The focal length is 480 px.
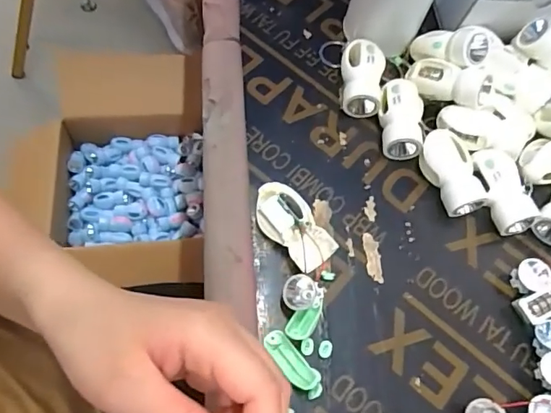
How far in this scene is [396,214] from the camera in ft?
1.188

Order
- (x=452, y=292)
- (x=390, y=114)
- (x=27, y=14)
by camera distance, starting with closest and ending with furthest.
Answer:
(x=452, y=292)
(x=390, y=114)
(x=27, y=14)

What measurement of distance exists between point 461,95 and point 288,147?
0.461 feet

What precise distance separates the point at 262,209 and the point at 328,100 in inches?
4.99

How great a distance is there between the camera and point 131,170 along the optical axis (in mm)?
1019

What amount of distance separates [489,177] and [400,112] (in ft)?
0.266

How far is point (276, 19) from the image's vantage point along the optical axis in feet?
1.423

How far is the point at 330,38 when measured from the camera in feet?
1.418

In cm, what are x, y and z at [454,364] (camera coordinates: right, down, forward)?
(11.8, 10.4, 31.8)

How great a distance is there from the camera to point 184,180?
1027 mm

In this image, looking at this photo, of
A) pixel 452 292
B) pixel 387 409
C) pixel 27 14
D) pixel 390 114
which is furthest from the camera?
pixel 27 14

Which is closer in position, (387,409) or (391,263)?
(387,409)

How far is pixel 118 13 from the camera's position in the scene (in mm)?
1353

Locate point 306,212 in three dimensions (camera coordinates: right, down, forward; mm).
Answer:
(21, 4, 336)

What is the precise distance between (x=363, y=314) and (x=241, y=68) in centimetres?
22.0

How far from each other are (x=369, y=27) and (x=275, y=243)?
0.710 ft

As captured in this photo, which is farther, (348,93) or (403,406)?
(348,93)

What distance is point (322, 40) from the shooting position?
432 millimetres

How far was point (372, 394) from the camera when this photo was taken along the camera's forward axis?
30.4cm

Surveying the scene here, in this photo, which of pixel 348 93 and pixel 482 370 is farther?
pixel 348 93

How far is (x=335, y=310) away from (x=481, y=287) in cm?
10.8

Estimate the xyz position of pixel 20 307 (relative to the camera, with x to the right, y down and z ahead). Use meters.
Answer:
(-0.137, 0.055, 0.259)

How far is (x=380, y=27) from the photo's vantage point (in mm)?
417
